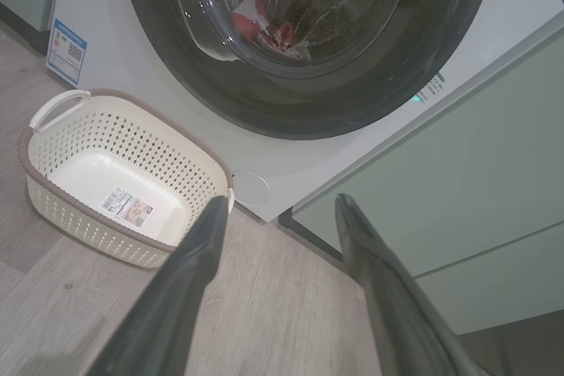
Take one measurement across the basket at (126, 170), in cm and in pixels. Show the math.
Actual size ≈ 26.3 cm
Edges: (79, 238), (164, 117)
Apparent size = √((164 - 79)² + (238 - 117)²) = 148 px
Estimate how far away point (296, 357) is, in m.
0.626
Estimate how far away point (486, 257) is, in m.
0.716
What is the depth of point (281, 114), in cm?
48.4
